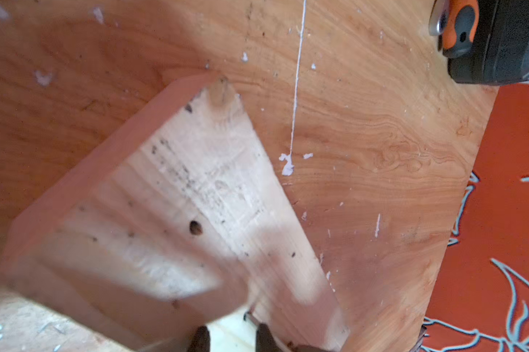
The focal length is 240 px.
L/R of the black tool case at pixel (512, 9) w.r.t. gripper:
right
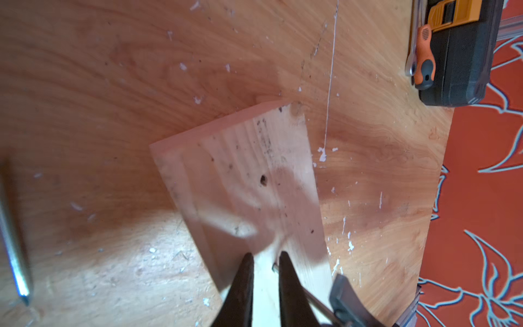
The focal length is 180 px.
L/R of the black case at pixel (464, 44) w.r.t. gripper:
right
